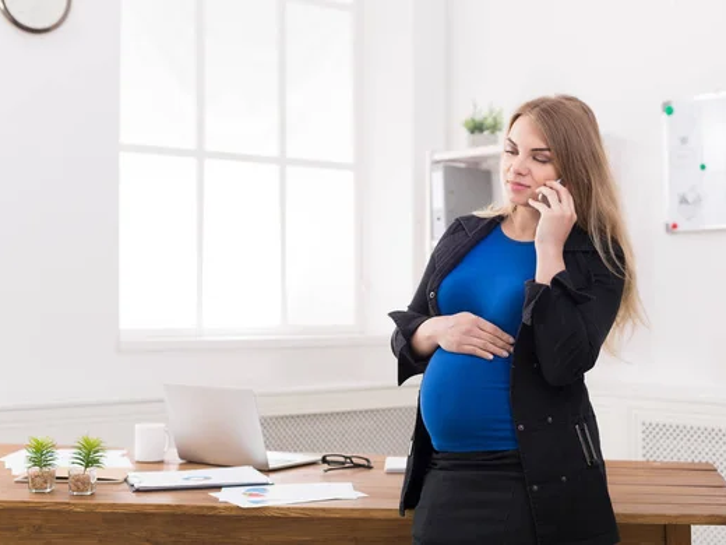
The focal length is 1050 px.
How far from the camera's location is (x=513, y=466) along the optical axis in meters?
1.85

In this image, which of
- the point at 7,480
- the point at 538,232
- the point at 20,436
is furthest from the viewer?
the point at 20,436

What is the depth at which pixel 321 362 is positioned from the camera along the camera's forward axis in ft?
14.3

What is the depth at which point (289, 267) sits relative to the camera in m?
4.59

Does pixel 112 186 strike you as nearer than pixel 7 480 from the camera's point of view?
No

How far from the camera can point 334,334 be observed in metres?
4.68

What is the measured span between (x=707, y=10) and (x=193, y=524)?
2.69m

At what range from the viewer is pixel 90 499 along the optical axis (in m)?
2.26

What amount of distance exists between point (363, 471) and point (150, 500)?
582 mm

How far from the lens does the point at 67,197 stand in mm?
3739

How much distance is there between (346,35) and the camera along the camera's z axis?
15.7 ft

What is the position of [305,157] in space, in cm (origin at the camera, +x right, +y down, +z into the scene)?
(-26, -51, 465)

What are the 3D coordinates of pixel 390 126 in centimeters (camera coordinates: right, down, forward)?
(12, -65, 472)

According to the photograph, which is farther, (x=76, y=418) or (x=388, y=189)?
(x=388, y=189)

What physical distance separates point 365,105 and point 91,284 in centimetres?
164

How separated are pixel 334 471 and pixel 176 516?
503mm

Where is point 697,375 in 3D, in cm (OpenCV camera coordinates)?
(122, 37, 383)

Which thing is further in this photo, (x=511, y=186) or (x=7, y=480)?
(x=7, y=480)

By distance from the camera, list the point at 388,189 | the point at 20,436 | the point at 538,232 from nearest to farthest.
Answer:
the point at 538,232 → the point at 20,436 → the point at 388,189

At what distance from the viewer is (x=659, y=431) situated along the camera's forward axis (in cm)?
391

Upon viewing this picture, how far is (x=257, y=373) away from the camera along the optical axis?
13.7 feet

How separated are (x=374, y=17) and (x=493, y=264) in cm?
306

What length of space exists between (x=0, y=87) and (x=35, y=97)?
0.12 m
